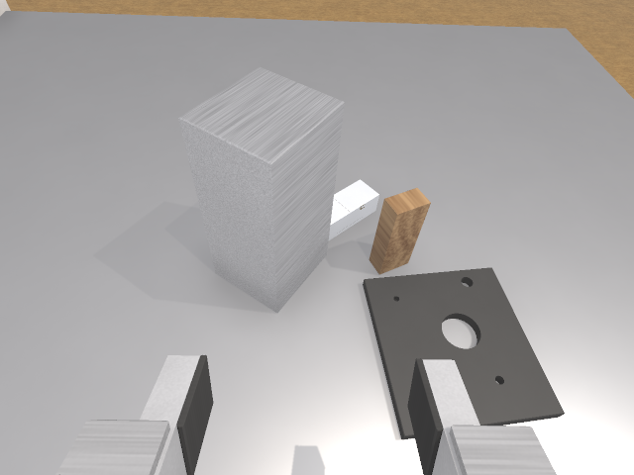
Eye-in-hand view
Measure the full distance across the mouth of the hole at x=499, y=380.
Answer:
Roughly 0.6 centimetres.
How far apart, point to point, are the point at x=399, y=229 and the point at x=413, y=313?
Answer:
Roughly 6.7 centimetres.
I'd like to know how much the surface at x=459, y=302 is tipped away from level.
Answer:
Roughly 0 deg.
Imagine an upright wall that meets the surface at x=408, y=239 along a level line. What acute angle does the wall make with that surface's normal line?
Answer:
Roughly 90 deg.
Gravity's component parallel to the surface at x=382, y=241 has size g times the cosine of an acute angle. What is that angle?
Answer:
Roughly 0 deg.
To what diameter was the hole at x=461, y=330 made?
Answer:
Roughly 3.0 centimetres.
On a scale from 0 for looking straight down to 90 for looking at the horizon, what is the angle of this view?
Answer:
Roughly 40 deg.
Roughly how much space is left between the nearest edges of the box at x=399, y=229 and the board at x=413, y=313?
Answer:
Roughly 0.8 centimetres.
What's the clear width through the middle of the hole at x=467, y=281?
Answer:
Roughly 1.0 centimetres.
